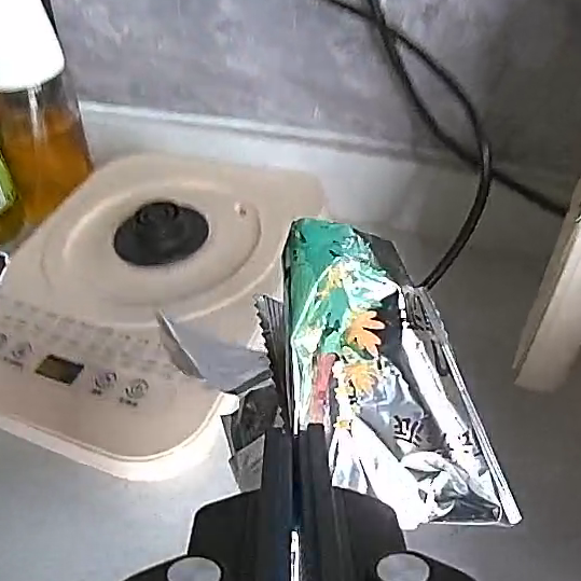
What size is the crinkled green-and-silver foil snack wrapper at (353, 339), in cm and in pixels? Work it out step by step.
Actual size ≈ 6.8 cm
Edge pixels: (305, 219), (428, 522)
Apparent size = sqrt((428 - 305)^2 + (522 - 219)^2) = 327 px
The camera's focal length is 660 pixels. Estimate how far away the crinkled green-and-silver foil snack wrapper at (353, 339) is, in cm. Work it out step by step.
Depth = focal length * actual size / apparent size = 660 * 6.8 / 327 = 13.7 cm
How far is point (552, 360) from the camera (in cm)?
27.7
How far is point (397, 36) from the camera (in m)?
0.324
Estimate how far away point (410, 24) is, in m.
0.350
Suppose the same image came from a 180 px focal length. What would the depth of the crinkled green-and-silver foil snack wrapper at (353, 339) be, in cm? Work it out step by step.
Depth = focal length * actual size / apparent size = 180 * 6.8 / 327 = 3.7 cm
